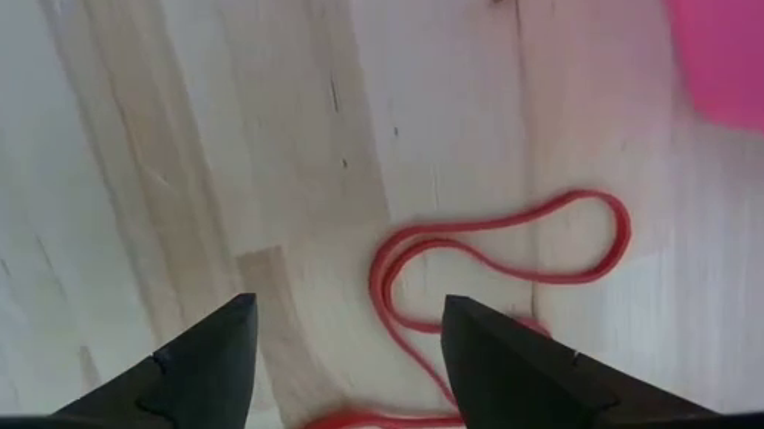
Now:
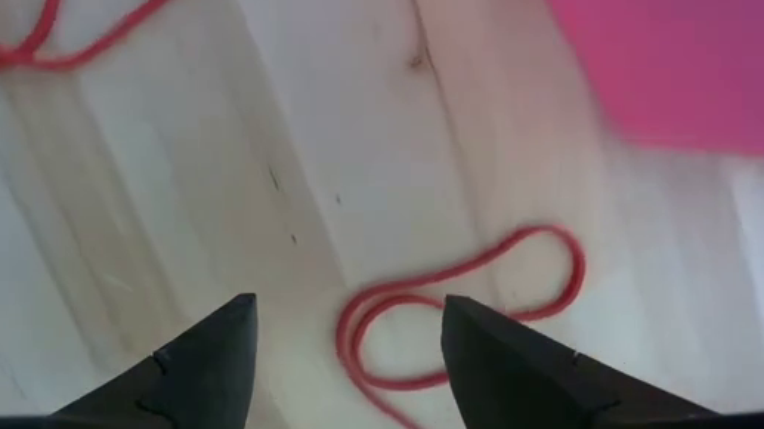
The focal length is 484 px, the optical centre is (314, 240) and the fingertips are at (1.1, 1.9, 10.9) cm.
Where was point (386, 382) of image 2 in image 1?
[411, 322]
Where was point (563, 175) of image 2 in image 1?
[626, 142]
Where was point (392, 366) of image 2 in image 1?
[420, 307]
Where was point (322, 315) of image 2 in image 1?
[360, 246]
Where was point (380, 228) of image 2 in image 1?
[432, 168]
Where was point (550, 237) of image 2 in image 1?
[599, 203]
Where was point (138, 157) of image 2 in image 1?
[200, 59]
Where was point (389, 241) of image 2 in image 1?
[439, 182]
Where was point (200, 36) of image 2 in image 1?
out of view
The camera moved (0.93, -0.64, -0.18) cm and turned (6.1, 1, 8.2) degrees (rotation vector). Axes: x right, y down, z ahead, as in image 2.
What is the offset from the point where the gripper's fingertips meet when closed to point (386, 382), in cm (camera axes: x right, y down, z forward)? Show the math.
Same point in image 1: (411, 322)
Lens distortion: small
Corrected for the turn = (411, 322) rotated by (-6.1, -1, -8.2) degrees = (419, 361)
Disparity in x = 419 - 386 = 33 px
Pixels from centre = 419 - 314 = 105 px
Depth = (focal length · move right - pixels from centre · move ahead) / disparity = (484 · 0.93 - 105 · (-0.18)) / 33 = (450.12 - (-18.9)) / 33 = 469.02 / 33 = 14.2 cm
Right of the camera = (x - centre x) · depth / focal length = (386 - 314) · 14.2 / 484 = 2.1 cm
Down from the camera = (y - centre y) · depth / focal length = (382 - 240) · 14.2 / 484 = 4.2 cm
Offset = (right, down, depth) - fingertips = (2.1, 4.2, 14.2) - (1.1, 1.9, 10.9) = (1.0, 2.3, 3.3) cm
Between the fingers? no
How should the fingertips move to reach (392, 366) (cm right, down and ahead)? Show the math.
Same point in image 1: (420, 307)
Lens distortion: small
Corrected for the turn = (420, 307) rotated by (-6.1, -1, -8.2) degrees = (425, 344)
Disparity in x = 425 - 392 = 33 px
Pixels from centre = 425 - 314 = 111 px
Depth = (focal length · move right - pixels from centre · move ahead) / disparity = (484 · 0.93 - 111 · (-0.18)) / 33 = (450.12 - (-19.98)) / 33 = 470.1 / 33 = 14.2 cm
Right of the camera = (x - centre x) · depth / focal length = (392 - 314) · 14.2 / 484 = 2.3 cm
Down from the camera = (y - centre y) · depth / focal length = (366 - 240) · 14.2 / 484 = 3.7 cm
Offset = (right, down, depth) - fingertips = (2.3, 3.7, 14.2) - (1.1, 1.9, 10.9) = (1.2, 1.8, 3.3) cm
Between the fingers? no
